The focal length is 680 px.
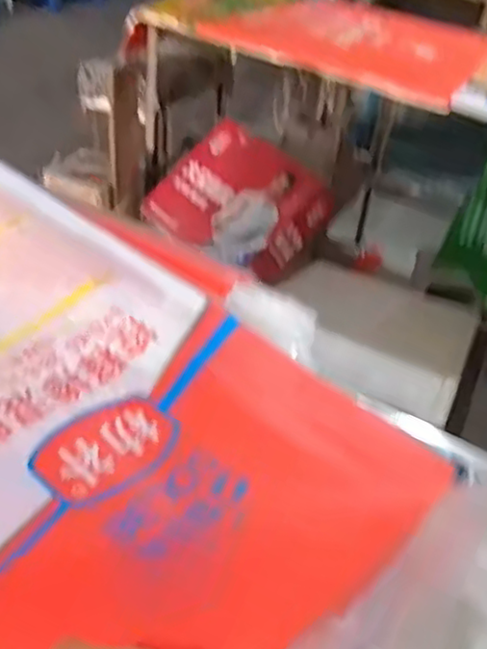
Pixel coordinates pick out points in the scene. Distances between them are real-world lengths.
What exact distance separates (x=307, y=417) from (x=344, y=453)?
0.050m

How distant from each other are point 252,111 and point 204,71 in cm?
55.9

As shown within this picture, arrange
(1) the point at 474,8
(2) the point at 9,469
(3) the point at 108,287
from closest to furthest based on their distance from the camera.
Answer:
(2) the point at 9,469, (3) the point at 108,287, (1) the point at 474,8

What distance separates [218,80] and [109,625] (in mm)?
1920

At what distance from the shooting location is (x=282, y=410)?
669 mm

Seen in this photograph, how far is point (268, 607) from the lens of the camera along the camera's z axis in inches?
22.23

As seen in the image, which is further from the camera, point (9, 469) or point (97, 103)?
point (97, 103)

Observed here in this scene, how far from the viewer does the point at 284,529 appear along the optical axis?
61.4 centimetres

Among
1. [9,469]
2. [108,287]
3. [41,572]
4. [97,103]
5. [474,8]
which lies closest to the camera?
[41,572]

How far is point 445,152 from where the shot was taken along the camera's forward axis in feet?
7.817

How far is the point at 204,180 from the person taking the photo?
69.42 inches

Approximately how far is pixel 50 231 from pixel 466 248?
1255 mm

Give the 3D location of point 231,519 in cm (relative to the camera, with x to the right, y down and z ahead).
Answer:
(-1.1, 17.6, 60.3)

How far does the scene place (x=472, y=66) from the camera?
172.5 cm

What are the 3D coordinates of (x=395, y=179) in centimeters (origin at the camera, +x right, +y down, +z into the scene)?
(55.8, -53.0, 249.7)

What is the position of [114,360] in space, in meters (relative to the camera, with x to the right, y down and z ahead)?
(-0.130, 0.037, 0.688)

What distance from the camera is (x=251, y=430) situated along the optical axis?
2.130 ft

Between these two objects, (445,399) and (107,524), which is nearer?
(107,524)

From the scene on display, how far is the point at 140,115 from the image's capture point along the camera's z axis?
176.3cm

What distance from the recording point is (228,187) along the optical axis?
1.761 meters

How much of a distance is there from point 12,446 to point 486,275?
1468mm

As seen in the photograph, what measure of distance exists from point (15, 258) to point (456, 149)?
194.6cm

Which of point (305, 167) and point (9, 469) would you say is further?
point (305, 167)
